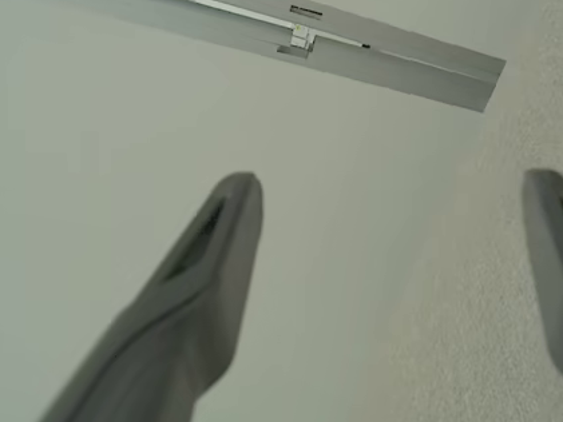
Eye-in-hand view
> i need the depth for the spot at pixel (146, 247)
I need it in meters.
0.932 meters
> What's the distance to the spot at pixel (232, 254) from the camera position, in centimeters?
9.7 centimeters
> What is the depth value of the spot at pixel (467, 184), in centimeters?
43.5 centimeters
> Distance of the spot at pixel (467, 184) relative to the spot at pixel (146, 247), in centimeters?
58.6 centimeters
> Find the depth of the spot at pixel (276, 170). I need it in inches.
33.2 inches
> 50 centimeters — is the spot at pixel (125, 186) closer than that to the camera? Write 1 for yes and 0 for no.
0
